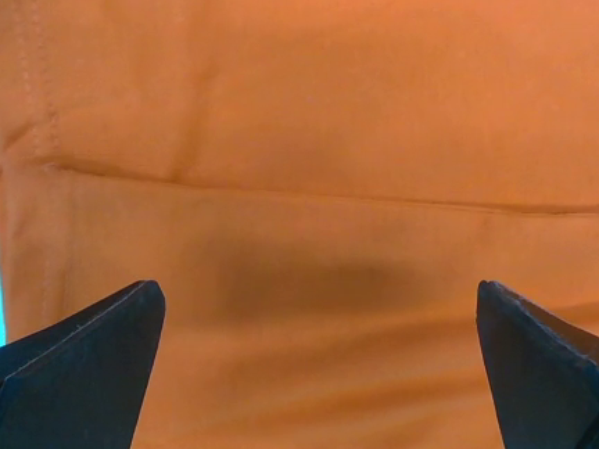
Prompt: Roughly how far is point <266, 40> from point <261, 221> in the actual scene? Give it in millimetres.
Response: 63

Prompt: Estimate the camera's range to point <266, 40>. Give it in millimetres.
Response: 186

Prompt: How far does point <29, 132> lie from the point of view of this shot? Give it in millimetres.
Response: 192

